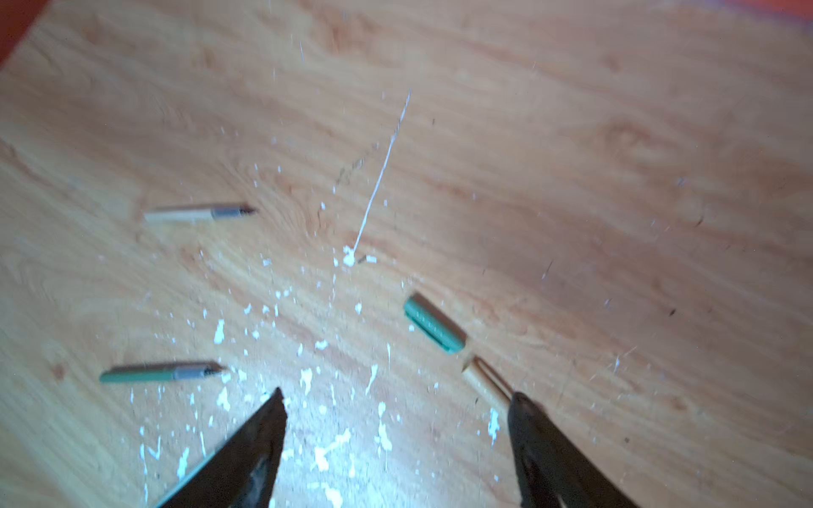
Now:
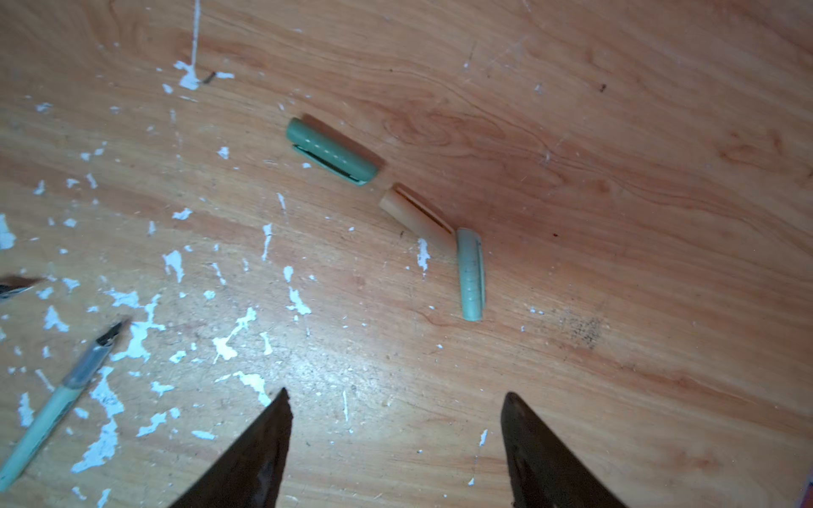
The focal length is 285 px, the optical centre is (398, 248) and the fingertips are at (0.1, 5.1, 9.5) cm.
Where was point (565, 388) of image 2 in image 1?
out of view
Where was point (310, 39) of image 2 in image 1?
[430, 244]
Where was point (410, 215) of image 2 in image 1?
[486, 387]
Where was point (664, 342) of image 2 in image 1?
out of view
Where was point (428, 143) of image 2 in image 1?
[507, 329]
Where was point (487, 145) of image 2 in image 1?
[558, 341]
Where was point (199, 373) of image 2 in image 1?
[297, 475]
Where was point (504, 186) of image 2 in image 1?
[573, 380]
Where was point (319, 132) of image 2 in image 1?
[426, 309]
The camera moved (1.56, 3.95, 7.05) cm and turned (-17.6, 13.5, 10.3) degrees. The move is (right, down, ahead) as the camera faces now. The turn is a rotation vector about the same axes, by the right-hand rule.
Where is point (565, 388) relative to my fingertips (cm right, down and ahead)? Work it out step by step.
In image 1: out of view, so can't triangulate
Depth by eye ~ 21.6 cm
Right of the camera ~ 12.7 cm
Down from the camera ~ 9.9 cm
From the fingertips = (right, down, depth) - fingertips = (12.7, 9.9, 21.6) - (0.1, 5.1, 9.5) = (12.6, 4.8, 12.1) cm
Would the fingertips close on that exact spot? no
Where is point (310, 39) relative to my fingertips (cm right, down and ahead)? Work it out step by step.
In image 1: (430, 244)
Lens distortion: small, but non-square pixels can throw off triangulation
Depth by eye ~ 17.8 cm
Right of the camera ~ -5.5 cm
Down from the camera ~ -12.2 cm
From the fingertips = (right, down, depth) - fingertips = (-5.5, -12.2, 17.8) - (0.1, 5.1, 9.5) = (-5.6, -17.3, 8.3) cm
Would the fingertips close on that exact spot? no
